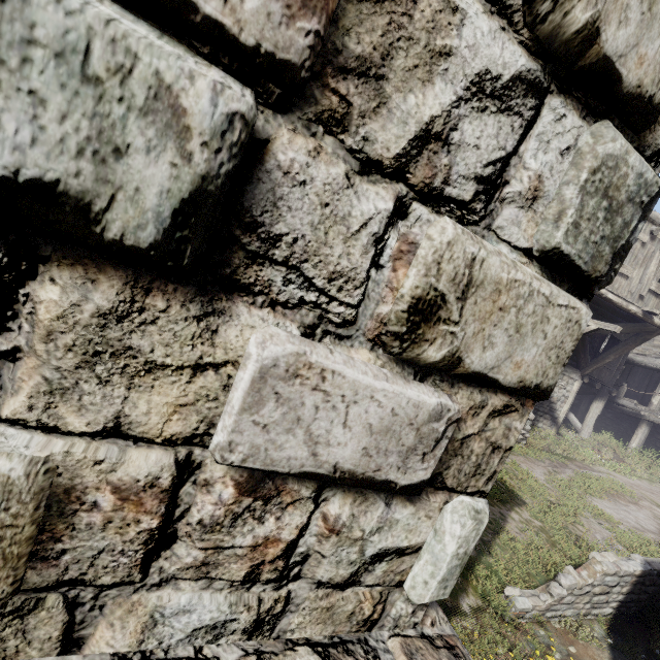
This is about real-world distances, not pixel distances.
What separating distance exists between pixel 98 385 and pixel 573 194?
197 cm

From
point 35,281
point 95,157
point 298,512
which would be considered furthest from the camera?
point 298,512

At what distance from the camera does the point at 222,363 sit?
1169 mm

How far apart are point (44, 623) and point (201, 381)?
1.08m

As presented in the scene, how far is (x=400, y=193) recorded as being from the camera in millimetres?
1218

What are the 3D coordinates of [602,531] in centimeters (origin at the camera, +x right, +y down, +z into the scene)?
(557, 412, 674)

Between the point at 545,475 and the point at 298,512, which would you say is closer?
the point at 298,512

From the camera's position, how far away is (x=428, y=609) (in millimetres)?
2174

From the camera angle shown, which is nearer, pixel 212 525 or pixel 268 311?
pixel 268 311

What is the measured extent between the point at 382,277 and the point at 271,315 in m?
0.45

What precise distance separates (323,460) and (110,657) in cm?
116

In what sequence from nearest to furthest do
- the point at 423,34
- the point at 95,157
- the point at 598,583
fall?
the point at 95,157 → the point at 423,34 → the point at 598,583

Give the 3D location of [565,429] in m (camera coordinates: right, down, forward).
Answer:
(11.56, 4.88, 16.19)

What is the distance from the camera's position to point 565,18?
117cm

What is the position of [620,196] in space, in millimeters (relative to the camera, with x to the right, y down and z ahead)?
(1308, -601, 1486)

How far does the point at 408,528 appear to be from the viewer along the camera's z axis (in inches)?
68.4

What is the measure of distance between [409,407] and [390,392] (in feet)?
0.45

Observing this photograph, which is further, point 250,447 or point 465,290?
point 465,290

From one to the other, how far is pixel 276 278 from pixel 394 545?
153 cm

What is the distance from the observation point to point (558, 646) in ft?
14.1

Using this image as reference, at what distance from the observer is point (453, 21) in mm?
1113

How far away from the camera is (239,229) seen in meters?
1.07

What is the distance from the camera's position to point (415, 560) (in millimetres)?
1826
